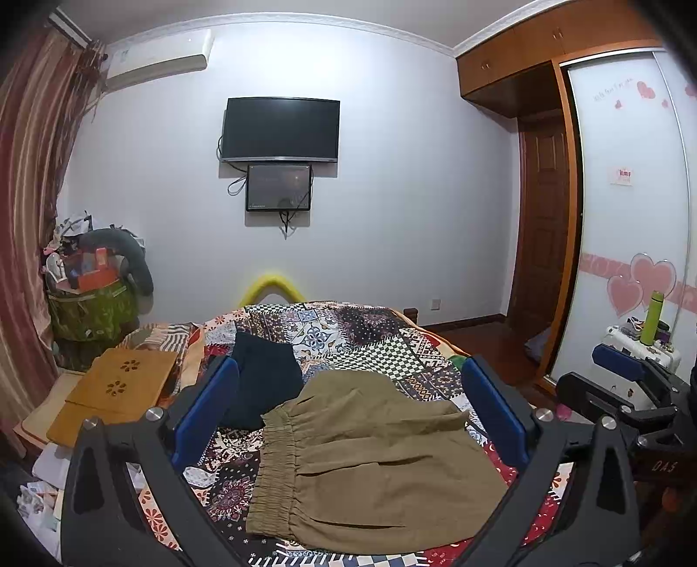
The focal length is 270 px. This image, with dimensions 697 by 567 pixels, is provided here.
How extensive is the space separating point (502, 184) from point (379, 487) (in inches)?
100.51

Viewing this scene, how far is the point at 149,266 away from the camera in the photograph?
142.0 cm

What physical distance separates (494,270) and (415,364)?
1950 mm

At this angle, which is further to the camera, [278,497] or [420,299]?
[420,299]

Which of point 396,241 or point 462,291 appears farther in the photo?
point 462,291

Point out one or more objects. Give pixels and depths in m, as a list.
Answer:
- khaki pants (370, 462): 0.296 m
- dark garment (261, 384): 0.603 m

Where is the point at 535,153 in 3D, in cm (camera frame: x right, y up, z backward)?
(166.3, 114.0, -177.6)

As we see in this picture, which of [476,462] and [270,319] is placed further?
[270,319]

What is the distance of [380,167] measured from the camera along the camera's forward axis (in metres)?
1.719

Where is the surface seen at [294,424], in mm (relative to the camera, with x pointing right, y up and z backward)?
(-94, -245, -405)

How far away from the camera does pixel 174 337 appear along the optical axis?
92.7cm

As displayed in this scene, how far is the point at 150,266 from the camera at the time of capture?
1.421 metres

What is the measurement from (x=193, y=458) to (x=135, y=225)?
190.8 centimetres

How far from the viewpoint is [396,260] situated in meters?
1.929

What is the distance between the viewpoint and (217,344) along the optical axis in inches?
30.19

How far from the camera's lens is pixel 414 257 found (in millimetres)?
1969

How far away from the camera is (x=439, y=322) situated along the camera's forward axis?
7.247 feet

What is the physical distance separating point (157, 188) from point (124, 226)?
354 millimetres
